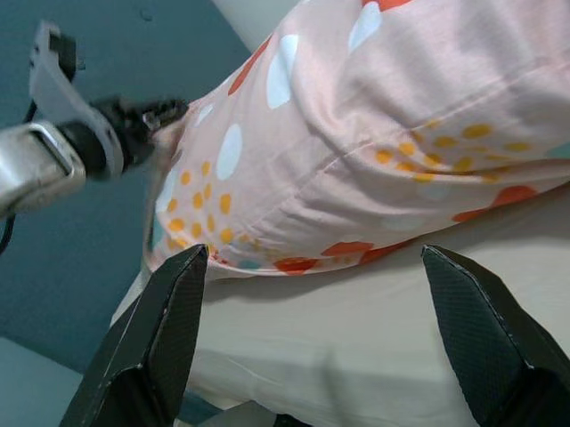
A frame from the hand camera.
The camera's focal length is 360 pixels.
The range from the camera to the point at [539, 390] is 65 mm.
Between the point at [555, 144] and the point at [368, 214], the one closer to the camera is the point at [555, 144].
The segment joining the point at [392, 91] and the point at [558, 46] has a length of 56 mm.
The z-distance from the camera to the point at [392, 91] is 147 mm.
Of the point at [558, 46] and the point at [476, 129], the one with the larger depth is the point at [476, 129].
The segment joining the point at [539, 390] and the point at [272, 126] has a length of 172 mm.
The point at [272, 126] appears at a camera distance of 206 mm.
